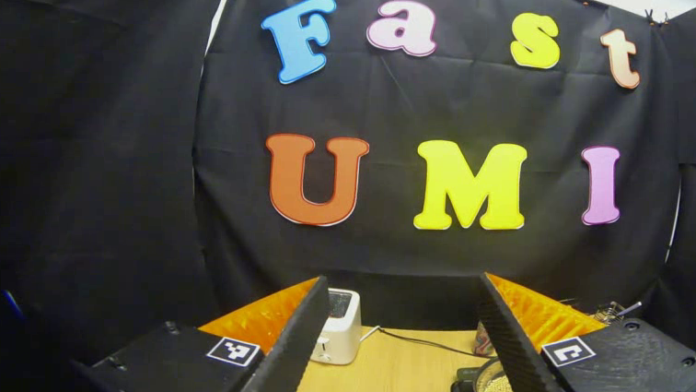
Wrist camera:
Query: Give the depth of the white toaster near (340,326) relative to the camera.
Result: 24.1 inches.
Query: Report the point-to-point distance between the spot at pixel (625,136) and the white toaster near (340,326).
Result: 44.8 inches.
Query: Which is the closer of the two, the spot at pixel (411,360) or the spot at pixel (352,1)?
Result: The spot at pixel (411,360).
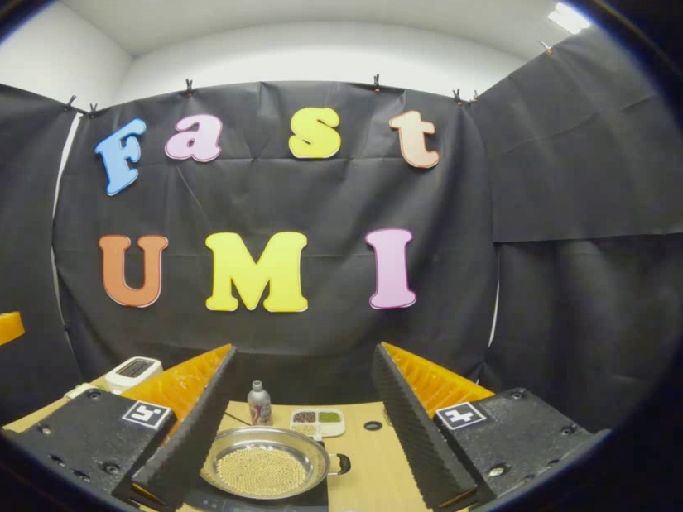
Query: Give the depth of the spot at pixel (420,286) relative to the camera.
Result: 35.2 inches.
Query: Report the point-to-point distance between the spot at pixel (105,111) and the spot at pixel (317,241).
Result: 49.2 inches.
